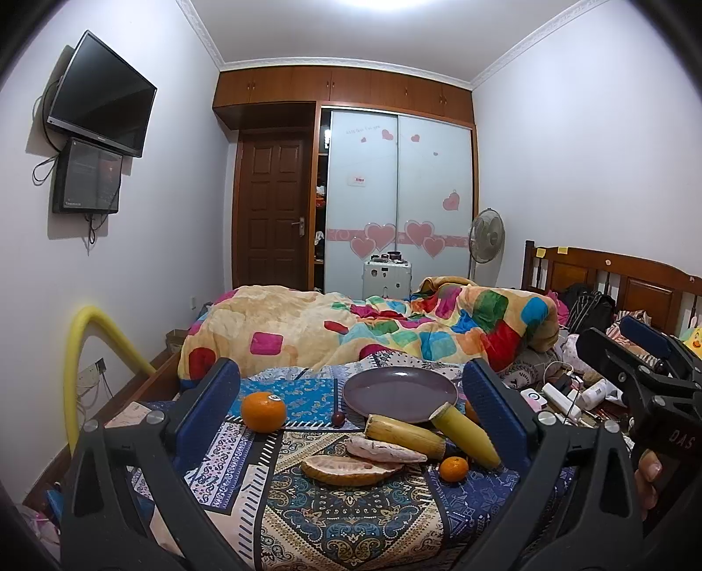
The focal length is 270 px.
(1) Tell me the distance from the camera to the spot at pixel (253, 83). I need it in feet. Format: JSON
Solution: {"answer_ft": 6.2}
(2) Which object lies further away from the lens, the spot at pixel (442, 183) or the spot at pixel (307, 347)? Format: JSON
Solution: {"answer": "spot at pixel (442, 183)"}
(3) How far does the spot at pixel (231, 393) lie from the point of view of this shot, in feet? Format: JSON
Solution: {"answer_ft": 0.3}
